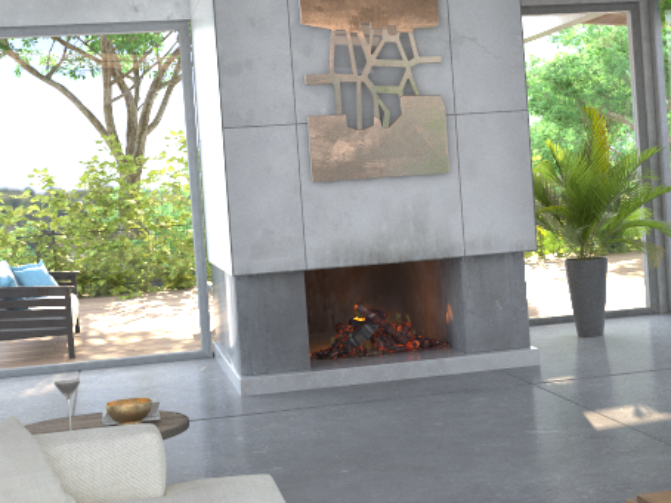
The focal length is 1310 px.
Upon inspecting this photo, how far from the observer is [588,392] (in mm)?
7585

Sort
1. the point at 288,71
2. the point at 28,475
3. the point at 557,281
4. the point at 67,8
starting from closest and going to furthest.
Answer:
1. the point at 28,475
2. the point at 288,71
3. the point at 67,8
4. the point at 557,281

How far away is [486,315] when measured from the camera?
8844mm

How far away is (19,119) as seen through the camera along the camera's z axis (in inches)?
403

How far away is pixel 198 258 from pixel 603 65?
3784mm

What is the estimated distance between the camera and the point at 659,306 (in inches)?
439

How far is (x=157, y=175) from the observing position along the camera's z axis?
10.4 metres

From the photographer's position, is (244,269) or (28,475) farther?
(244,269)

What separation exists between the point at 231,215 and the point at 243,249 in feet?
0.75

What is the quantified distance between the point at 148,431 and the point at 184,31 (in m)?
6.24

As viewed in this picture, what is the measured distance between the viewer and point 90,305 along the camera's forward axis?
34.1ft

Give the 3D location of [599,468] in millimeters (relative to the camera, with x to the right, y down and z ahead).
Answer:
(1152, 944, 5707)

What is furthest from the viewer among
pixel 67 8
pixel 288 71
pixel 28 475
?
pixel 67 8

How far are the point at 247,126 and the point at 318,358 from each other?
1.76 meters

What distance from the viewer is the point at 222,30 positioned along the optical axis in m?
8.34

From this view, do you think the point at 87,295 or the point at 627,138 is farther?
the point at 627,138

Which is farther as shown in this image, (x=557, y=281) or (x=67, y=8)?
(x=557, y=281)

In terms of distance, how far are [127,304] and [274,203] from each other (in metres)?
2.46

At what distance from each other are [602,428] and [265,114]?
312 centimetres

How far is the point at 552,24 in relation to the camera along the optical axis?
10.9 metres

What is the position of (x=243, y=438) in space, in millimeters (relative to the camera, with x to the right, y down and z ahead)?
(-486, 989, 7039)

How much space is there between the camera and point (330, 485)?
5.79 meters

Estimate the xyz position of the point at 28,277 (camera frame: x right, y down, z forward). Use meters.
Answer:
(-2.36, 0.19, 10.30)
